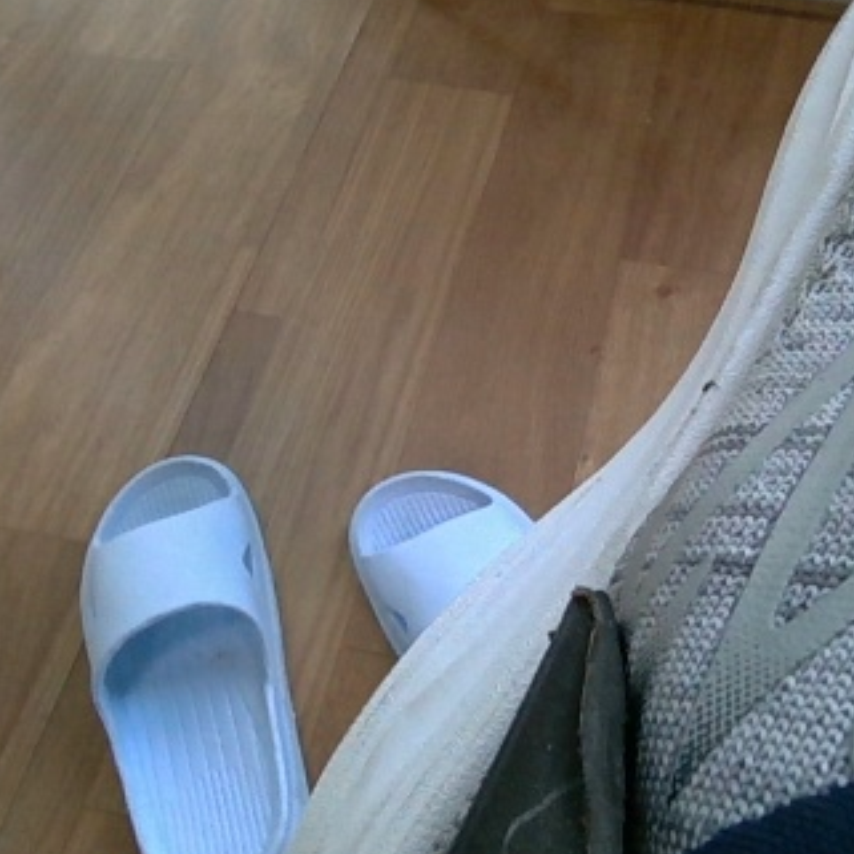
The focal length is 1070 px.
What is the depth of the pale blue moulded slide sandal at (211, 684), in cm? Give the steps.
Real span ≈ 9.8 cm
Edge pixels: (98, 704), (287, 672)
Span in the image = √((287 - 98)² + (704 - 672)²) = 192 px
Distance from the camera = focal length · real span / span in the image = 1070 · 9.8 / 192 = 54.6 cm
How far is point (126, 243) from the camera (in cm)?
74.5
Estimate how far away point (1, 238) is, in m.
0.749
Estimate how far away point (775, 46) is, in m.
0.864
